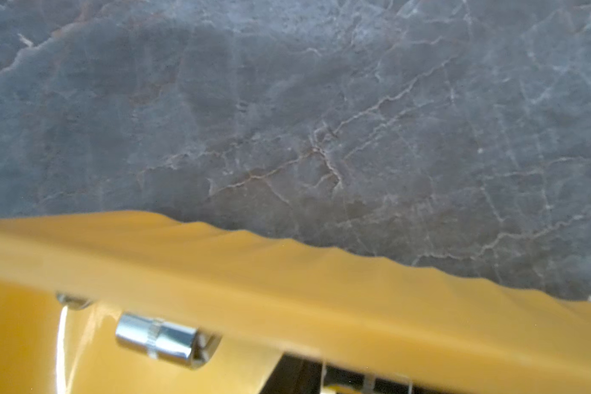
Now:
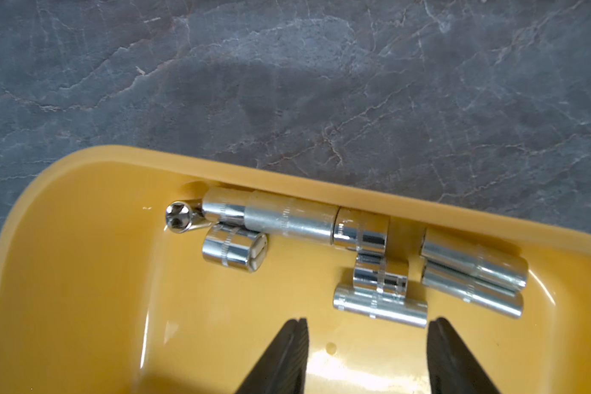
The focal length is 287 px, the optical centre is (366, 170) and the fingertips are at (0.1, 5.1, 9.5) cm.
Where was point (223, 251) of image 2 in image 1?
[151, 335]
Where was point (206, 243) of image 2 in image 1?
[124, 321]
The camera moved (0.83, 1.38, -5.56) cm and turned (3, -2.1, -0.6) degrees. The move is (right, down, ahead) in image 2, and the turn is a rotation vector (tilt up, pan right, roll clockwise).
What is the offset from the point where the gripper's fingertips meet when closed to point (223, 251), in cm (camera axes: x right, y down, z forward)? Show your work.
Match in image 1: (151, 335)
Lens distortion: small
With the camera's turn undone = (151, 335) rotated by (-3, 2.1, 0.6) degrees = (159, 349)
Shift in y = 349 − 251 = 98 px
Pixels from centre = 349 − 170 = 179 px
Depth = (focal length × move down − pixels from centre × move ahead) / shift = (287 × 1.38 − 179 × (-5.56)) / 98 = (396.06 − (-995.24)) / 98 = 1391.3 / 98 = 14.2 cm
Right of the camera ≈ -7.1 cm
Down from the camera ≈ 3.7 cm
Offset = (right, down, depth) − fingertips = (-7.1, 3.7, 14.2) − (0.1, 5.1, 9.5) = (-7.2, -1.4, 4.7) cm
If I closed now, would that point be between the fingertips? no
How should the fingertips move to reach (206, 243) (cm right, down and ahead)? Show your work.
Match in image 1: (124, 321)
Lens distortion: small
With the camera's turn undone = (124, 321) rotated by (-3, 2.1, 0.6) degrees = (133, 333)
Shift in y = 333 − 243 = 90 px
Pixels from centre = 333 − 170 = 163 px
Depth = (focal length × move down − pixels from centre × move ahead) / shift = (287 × 1.38 − 163 × (-5.56)) / 90 = (396.06 − (-906.28)) / 90 = 1302.34 / 90 = 14.5 cm
Right of the camera ≈ -8.1 cm
Down from the camera ≈ 3.4 cm
Offset = (right, down, depth) − fingertips = (-8.1, 3.4, 14.5) − (0.1, 5.1, 9.5) = (-8.2, -1.7, 5.0) cm
If I closed now, would that point be between the fingertips? no
